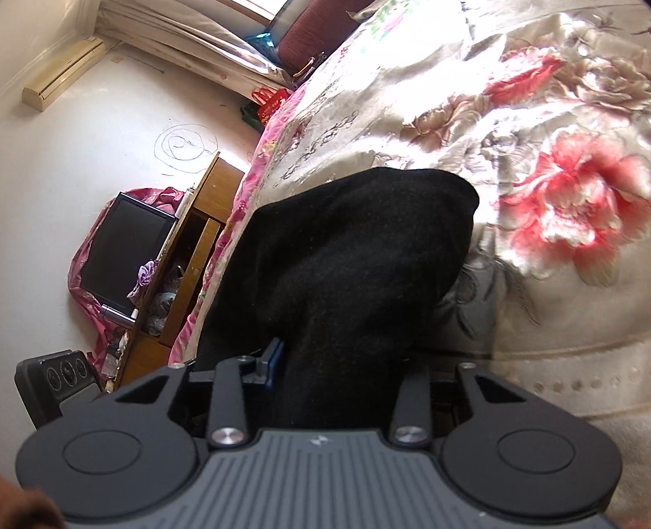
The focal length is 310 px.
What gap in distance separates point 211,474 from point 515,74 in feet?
1.121

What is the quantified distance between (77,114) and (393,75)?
2.261 meters

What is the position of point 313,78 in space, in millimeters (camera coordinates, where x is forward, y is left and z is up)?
(1080, 45, 746)

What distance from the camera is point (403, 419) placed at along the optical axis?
0.062m

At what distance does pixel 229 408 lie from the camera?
0.064 m

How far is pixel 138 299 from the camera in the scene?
135.3 centimetres

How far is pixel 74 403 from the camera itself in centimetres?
15.3

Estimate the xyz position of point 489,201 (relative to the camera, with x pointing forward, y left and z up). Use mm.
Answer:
(191, -114, 44)

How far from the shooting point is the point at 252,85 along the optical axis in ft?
6.693

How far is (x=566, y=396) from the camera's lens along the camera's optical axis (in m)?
0.101

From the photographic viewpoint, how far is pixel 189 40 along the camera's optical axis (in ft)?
5.710

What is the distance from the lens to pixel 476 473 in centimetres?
4.2

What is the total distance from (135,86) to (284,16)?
4.141 ft

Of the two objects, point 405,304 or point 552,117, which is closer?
point 405,304

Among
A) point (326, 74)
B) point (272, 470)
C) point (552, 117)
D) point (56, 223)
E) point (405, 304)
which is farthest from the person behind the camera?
point (56, 223)

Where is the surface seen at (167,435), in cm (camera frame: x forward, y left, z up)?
(5.0, 3.2, -3.5)

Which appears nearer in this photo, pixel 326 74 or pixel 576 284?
pixel 576 284

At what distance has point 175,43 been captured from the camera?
5.719 feet

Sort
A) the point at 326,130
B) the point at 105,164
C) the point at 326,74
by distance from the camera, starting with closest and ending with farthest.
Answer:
the point at 326,130 < the point at 326,74 < the point at 105,164

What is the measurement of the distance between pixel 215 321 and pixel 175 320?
3.981 feet

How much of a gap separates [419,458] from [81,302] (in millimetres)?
1787

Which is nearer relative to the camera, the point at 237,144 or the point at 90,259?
the point at 90,259

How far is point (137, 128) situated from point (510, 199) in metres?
2.357
